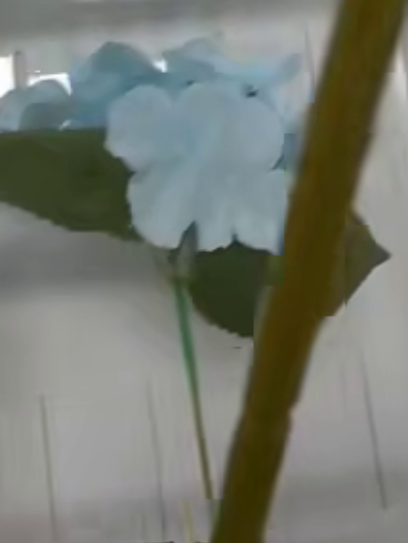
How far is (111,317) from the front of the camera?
38.3cm

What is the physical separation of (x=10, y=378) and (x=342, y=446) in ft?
0.553

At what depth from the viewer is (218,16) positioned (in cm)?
41.2

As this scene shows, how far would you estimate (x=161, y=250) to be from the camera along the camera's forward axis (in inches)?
15.16

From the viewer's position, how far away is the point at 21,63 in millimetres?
395

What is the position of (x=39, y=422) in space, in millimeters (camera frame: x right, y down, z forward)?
(-81, 73, 372)

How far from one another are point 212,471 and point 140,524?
43 millimetres

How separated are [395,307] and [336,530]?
0.378 ft

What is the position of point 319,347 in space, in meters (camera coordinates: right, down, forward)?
(0.059, 0.038, 0.394)

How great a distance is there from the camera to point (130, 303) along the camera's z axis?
1.262ft

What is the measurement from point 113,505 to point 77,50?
0.776 feet

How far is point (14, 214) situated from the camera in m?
0.384

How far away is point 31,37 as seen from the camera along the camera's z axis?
0.397 meters

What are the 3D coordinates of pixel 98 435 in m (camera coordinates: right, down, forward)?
(-0.052, 0.079, 0.375)

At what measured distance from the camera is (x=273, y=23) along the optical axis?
0.414 meters

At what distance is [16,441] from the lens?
37.0 cm
